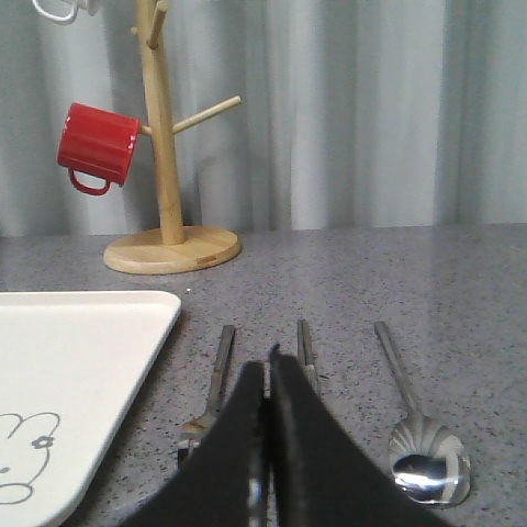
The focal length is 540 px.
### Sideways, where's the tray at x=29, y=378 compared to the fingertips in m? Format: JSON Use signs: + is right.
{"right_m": -0.156}

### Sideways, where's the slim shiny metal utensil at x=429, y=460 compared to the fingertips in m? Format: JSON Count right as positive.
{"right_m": 0.075}

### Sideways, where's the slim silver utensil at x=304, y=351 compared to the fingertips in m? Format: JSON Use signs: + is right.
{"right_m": 0.025}

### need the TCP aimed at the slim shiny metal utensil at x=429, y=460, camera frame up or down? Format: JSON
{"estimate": "down"}

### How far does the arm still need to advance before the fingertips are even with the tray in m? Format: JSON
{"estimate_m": 0.205}

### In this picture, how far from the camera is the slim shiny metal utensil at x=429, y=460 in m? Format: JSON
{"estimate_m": 0.254}

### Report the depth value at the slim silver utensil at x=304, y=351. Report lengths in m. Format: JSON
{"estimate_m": 0.374}

